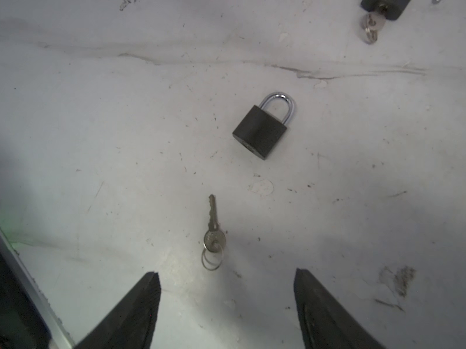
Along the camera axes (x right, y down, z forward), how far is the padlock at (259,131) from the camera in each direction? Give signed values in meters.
(0.025, -0.026, 0.148)

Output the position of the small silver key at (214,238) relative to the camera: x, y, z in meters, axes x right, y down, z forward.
(-0.008, 0.049, 0.148)

